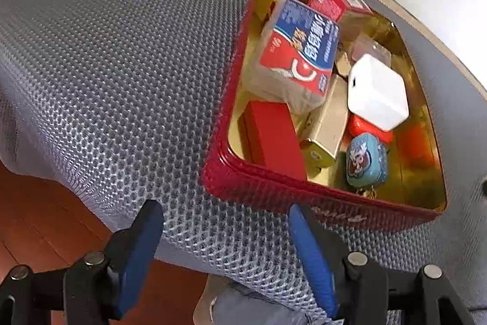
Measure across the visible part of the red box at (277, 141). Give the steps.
True span ≈ 3.5 cm
Edges: (248, 147), (297, 137)
Apparent span = √((297 - 248)² + (147 - 137)²) = 50 px
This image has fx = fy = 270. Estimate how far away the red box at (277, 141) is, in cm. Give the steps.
Distance = focal length · true span / apparent span = 270 · 3.5 / 50 = 18.9 cm
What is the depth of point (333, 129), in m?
0.19
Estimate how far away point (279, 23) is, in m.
0.20
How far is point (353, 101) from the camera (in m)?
0.20
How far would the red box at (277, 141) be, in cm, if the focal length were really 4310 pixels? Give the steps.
Distance = focal length · true span / apparent span = 4310 · 3.5 / 50 = 301.7 cm
